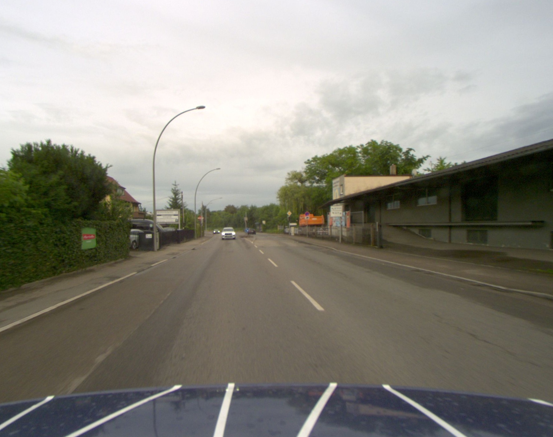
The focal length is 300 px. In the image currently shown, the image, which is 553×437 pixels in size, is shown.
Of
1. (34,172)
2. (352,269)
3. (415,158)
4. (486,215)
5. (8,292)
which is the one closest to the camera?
(8,292)

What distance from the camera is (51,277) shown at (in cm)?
843

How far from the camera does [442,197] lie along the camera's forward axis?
908 inches

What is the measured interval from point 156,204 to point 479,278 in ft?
57.3

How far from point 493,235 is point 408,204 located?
351 inches

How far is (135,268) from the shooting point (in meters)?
12.5

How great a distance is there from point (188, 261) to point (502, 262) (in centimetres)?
1351

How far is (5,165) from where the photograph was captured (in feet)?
29.8

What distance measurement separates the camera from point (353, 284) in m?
9.27

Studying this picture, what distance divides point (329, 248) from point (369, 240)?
3.06 metres

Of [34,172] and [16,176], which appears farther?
[34,172]

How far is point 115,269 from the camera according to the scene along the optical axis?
456 inches

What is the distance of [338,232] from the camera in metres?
31.8

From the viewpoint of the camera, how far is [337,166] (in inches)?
2158

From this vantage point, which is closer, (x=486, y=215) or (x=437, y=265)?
(x=437, y=265)

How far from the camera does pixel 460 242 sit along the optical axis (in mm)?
21224

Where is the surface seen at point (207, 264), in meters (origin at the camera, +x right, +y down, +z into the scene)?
(-3.30, 2.15, 13.55)

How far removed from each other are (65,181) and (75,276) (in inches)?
143

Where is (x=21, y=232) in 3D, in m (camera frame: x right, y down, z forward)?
(-6.77, 0.35, 7.04)

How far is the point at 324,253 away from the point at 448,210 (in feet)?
28.7

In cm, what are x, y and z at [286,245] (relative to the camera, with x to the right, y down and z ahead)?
(67, 254, 2797)

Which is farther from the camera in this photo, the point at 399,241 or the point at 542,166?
the point at 399,241

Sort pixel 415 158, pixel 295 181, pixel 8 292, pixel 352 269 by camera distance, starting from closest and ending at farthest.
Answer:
pixel 8 292
pixel 352 269
pixel 415 158
pixel 295 181
